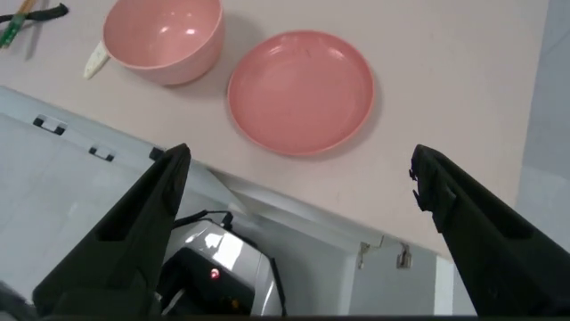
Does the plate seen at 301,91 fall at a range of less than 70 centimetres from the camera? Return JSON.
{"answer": true}

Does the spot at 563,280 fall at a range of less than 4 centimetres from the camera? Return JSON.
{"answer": false}

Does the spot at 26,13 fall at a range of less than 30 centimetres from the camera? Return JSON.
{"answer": false}

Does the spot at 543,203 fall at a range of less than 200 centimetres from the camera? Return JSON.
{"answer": true}

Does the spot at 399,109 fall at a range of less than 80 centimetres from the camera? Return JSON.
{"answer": true}

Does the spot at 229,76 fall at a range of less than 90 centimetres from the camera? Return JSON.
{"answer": true}

